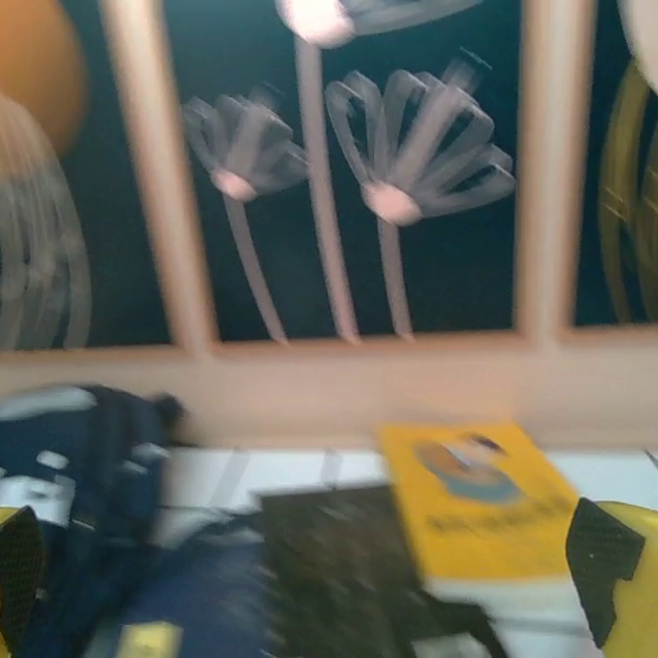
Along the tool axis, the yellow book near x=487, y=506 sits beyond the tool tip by 10.3 inches.
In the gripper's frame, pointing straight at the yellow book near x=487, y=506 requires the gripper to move down.
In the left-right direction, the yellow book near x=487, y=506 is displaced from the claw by 6.1 inches to the right.
